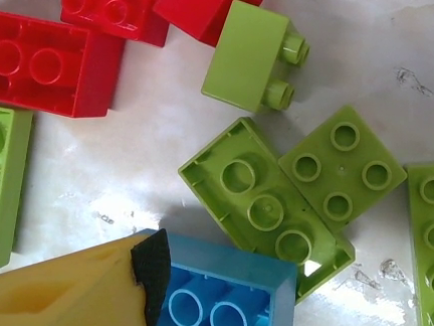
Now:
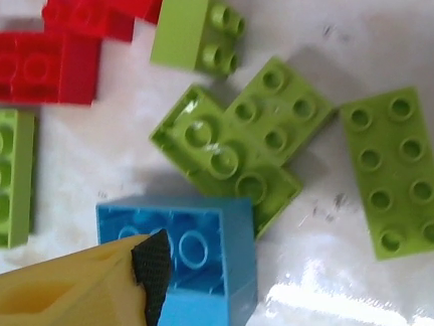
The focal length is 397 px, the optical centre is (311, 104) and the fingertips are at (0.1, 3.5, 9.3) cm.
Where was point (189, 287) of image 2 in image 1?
out of view
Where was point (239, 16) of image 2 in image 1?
[306, 44]
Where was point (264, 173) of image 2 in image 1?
[314, 234]
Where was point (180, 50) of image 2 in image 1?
[241, 84]
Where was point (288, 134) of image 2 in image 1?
[354, 200]
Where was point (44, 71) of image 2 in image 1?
[57, 72]
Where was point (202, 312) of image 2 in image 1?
out of view
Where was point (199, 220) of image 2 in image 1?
[240, 291]
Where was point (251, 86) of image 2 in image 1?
[316, 135]
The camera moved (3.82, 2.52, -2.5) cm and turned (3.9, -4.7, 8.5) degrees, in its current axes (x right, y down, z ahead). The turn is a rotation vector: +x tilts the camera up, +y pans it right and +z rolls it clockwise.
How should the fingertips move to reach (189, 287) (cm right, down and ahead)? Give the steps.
Match in image 1: out of view, so can't triangulate
Depth: about 14.3 cm
Right of the camera: about -4.5 cm
Down from the camera: about 6.7 cm
From the fingertips = (right, down, depth) - fingertips = (-4.5, 6.7, 14.3) - (0.1, 3.5, 9.3) = (-4.6, 3.2, 5.0) cm
Would the fingertips close on that exact spot? no
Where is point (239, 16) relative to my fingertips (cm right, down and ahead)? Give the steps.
Match in image 1: (306, 44)
Lens distortion: small
Without the rotation = (306, 44) rotated by (-3.9, 4.7, -8.5) degrees = (332, 70)
Disparity in x = 332 - 239 = 93 px
Pixels from centre = 332 - 311 = 21 px
Depth = (focal length * move right - pixels from centre * move ahead) / disparity = (397 * 3.82 - 21 * (-2.5)) / 93 = (1516.54 - (-52.5)) / 93 = 1569.04 / 93 = 16.9 cm
Right of the camera = (x - centre x) * depth / focal length = (239 - 311) * 16.9 / 397 = -3.1 cm
Down from the camera = (y - centre y) * depth / focal length = (16 - 104) * 16.9 / 397 = -3.7 cm
From the fingertips = (right, down, depth) - fingertips = (-3.1, -3.7, 16.9) - (0.1, 3.5, 9.3) = (-3.2, -7.2, 7.6) cm
Would the fingertips close on that exact spot? no
